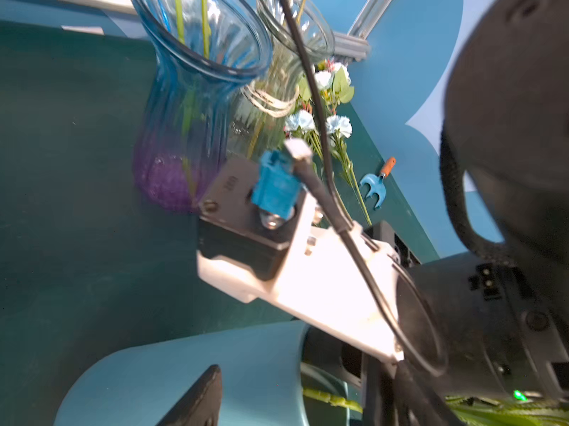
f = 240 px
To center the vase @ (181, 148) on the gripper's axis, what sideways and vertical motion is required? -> left: 0.13 m, up: 0.05 m
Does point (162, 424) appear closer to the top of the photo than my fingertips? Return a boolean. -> false
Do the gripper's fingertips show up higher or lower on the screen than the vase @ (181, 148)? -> lower
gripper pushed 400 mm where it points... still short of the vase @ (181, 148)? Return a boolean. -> false
